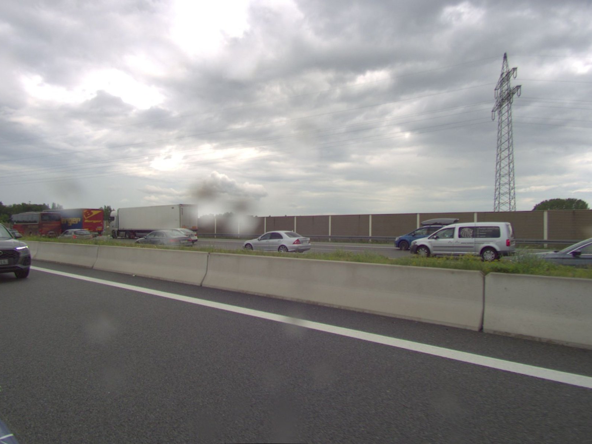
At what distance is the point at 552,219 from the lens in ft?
101

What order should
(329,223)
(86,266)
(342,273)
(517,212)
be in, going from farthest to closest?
(329,223), (517,212), (86,266), (342,273)

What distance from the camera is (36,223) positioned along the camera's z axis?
43.5 meters

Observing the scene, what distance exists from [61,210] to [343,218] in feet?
122

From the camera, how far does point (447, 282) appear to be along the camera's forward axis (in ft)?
18.3

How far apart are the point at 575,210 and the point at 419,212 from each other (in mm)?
11653

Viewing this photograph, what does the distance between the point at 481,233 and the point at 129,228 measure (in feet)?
135

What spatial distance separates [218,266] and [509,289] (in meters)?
5.79

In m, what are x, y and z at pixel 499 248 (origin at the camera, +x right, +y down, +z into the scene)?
(9.31, 1.20, 17.71)

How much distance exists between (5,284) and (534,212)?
3497 centimetres

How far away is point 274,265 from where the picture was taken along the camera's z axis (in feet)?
24.8

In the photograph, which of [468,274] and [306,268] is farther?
[306,268]

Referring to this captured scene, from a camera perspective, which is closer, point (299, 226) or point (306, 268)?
point (306, 268)

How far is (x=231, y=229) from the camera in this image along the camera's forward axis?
52667 millimetres

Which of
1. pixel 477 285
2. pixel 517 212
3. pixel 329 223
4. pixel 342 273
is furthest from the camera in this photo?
pixel 329 223

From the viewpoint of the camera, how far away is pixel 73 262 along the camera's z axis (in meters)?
13.3

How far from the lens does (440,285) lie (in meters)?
5.69

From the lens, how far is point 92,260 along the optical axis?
12554 millimetres

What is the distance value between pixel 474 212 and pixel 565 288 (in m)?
31.8

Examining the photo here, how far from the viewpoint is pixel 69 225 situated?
150 ft

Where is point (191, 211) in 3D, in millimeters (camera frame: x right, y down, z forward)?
(-11585, -1169, 39950)

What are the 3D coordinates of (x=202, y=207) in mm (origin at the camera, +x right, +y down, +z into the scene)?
(-10631, -1577, 41412)

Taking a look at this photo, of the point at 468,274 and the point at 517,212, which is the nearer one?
the point at 468,274
